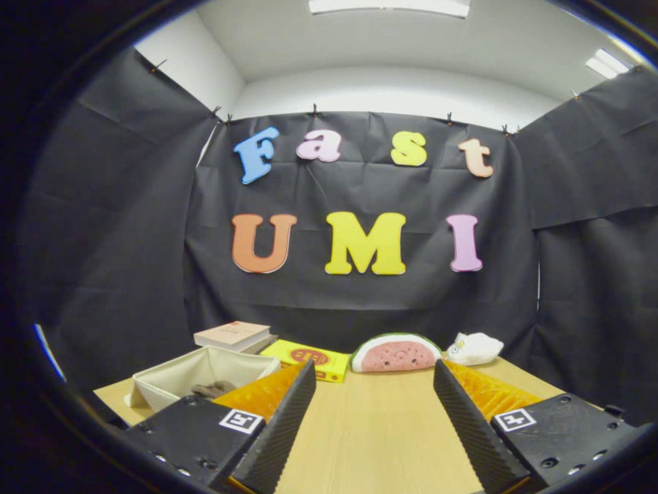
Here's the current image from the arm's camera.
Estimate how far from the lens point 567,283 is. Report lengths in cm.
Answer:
roughly 64.7 centimeters
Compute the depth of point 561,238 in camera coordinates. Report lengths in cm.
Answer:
roughly 69.8 centimeters
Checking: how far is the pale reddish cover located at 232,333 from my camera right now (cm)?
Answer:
roughly 75.5 centimeters
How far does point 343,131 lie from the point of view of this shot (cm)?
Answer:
roughly 124.5 centimeters
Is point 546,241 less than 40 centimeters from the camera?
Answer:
nope
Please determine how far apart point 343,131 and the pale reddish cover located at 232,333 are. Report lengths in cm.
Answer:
roughly 126.9 centimeters
